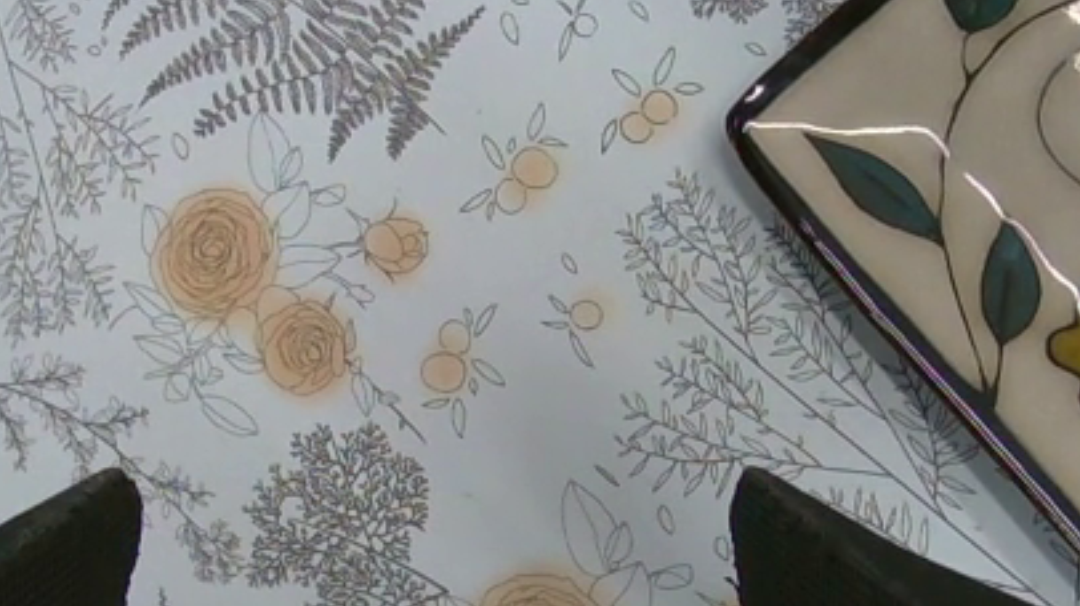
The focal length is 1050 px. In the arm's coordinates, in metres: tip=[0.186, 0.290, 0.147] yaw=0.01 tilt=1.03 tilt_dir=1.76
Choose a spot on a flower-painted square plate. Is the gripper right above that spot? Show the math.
Flower-painted square plate: at (1028, 144)
Where the gripper would land: (581, 492)
Gap right in the image: about 0.108 m
Gap up in the image: about 0.080 m
Image right, in the arm's axes = (cos(yaw), sin(yaw)) = (cos(0.01), sin(0.01)) = (1.000, 0.010)
Image up, in the arm's axes = (-sin(yaw), cos(yaw)) = (-0.010, 1.000)
Move = gap right * image right + gap up * image up = 0.108 * (1.000, 0.010) + 0.080 * (-0.010, 1.000) = (0.107, 0.081) m
New position = tip + move = (0.186, 0.290) + (0.107, 0.081) = (0.293, 0.371) m
Distance to move = sqrt(0.107^2 + 0.081^2) = 0.134 m
Lined up (within 0.02 m)? 0.134 >= 0.02, so no
